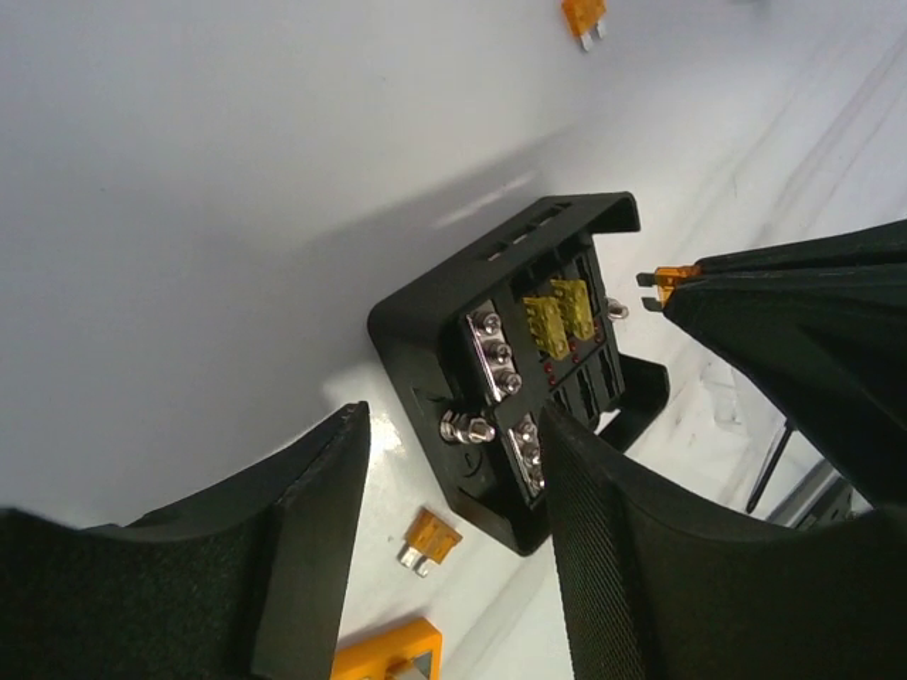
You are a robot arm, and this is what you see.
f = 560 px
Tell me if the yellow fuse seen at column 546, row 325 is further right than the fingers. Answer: Yes
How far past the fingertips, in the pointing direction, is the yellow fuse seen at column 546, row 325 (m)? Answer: The yellow fuse seen at column 546, row 325: 0.024 meters.
